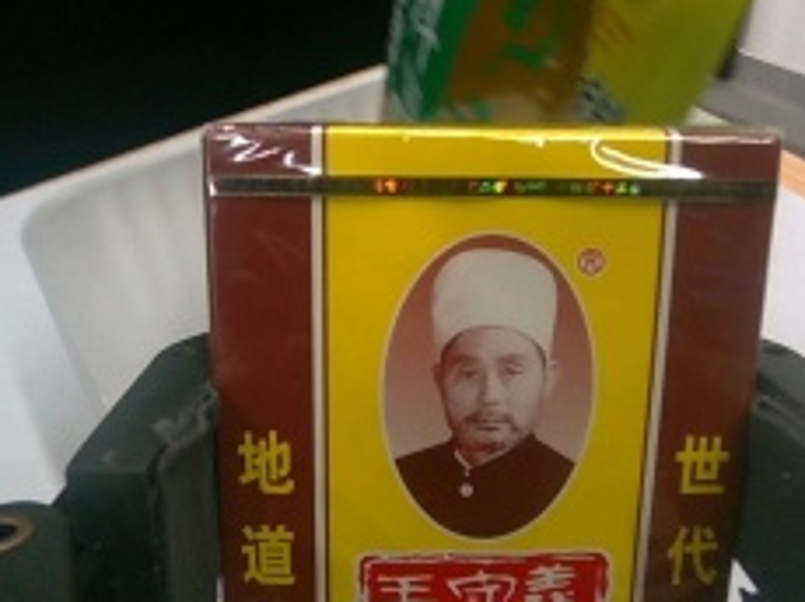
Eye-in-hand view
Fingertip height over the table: 15.3 centimeters.
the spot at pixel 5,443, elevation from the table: 0.0 centimeters.
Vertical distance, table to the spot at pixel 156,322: 2.9 centimeters.
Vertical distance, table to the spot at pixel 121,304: 4.5 centimeters.
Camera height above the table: 23.7 centimeters.
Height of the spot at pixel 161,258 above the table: 5.5 centimeters.
